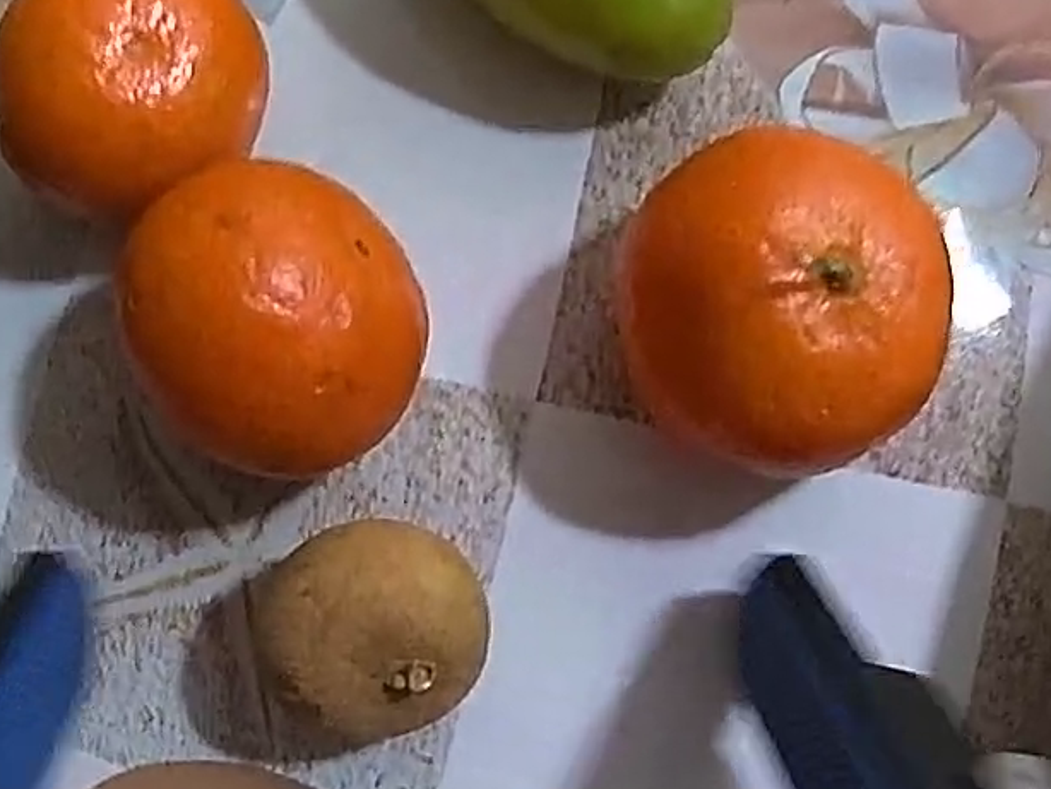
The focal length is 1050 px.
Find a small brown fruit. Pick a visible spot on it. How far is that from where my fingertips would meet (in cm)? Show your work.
Where the fingertips would meet: pixel (413, 583), depth: about 12.9 cm
Small brown fruit: pixel (367, 627), depth: about 10.6 cm
Ahead = object depth - fingertip depth = 10.6 - 12.9 = -2.3 cm
Right of the fingertips: about -0.5 cm
Down from the fingertips: about -0.2 cm
Straight-line distance = sqrt(ahead^2 + right^2 + down^2) = sqrt((-2.3)^2 + (-0.5)^2 + (-0.2)^2) = 2.4 cm
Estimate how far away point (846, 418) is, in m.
0.10
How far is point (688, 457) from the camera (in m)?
0.13
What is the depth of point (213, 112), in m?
0.12
